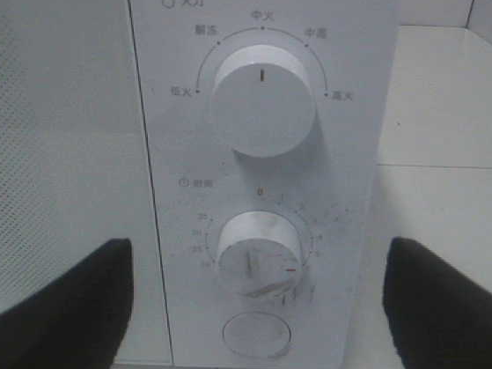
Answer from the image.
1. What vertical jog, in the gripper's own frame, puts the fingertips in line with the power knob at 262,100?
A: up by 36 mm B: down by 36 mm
A
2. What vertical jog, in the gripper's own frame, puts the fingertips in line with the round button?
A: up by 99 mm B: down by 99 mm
B
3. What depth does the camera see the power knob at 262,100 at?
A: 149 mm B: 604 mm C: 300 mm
A
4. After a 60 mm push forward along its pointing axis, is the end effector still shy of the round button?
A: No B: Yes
B
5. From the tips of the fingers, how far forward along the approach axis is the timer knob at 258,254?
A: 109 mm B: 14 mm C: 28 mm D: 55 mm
D
